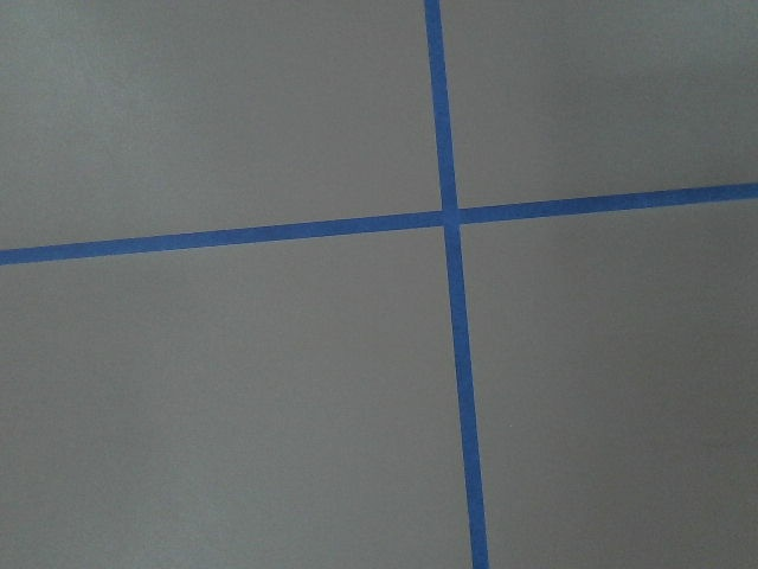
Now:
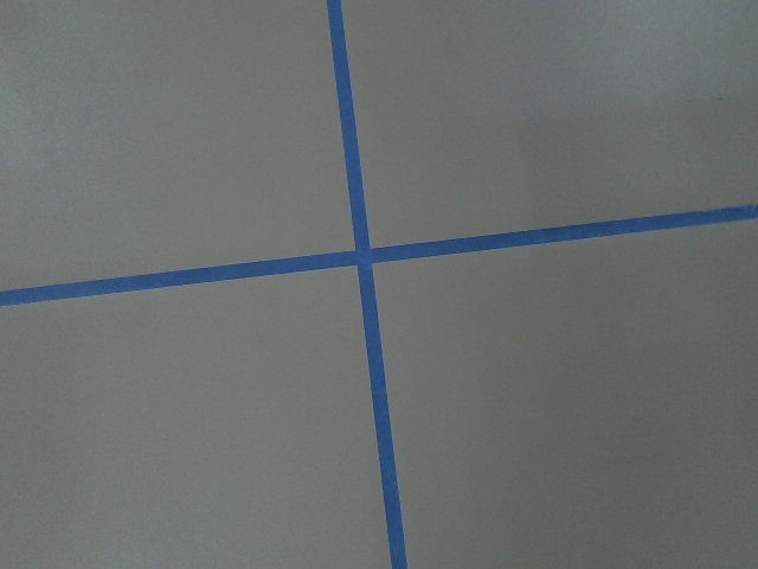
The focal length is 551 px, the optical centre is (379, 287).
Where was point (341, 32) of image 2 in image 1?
out of view
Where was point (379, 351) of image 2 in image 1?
[464, 317]
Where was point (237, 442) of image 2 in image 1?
[315, 405]
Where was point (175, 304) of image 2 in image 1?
[256, 261]
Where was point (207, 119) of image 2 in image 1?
[291, 70]
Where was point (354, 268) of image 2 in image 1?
[440, 229]
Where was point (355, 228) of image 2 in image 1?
[443, 187]
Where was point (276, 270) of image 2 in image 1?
[359, 230]
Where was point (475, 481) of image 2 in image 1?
[562, 457]
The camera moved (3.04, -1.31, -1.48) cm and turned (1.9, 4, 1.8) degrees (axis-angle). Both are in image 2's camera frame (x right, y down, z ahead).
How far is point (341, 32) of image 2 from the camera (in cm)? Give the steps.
In image 1: out of view, so can't triangulate
Depth ≈ 38.1 cm
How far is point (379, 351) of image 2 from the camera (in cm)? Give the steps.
In image 1: (464, 317)
Lens distortion: small
With the camera's turn undone = (464, 317) rotated by (-1.9, -4, -1.8) degrees = (426, 333)
Shift in x = 426 − 379 = 47 px
Pixels from centre = 426 − 379 = 47 px
Depth = (focal length × move right − pixels from centre × move ahead) ÷ shift = (551 × 3.04 − 47 × (-1.48)) ÷ 47 = (1675.04 − (-69.56)) ÷ 47 = 1744.6 ÷ 47 = 37.1 cm
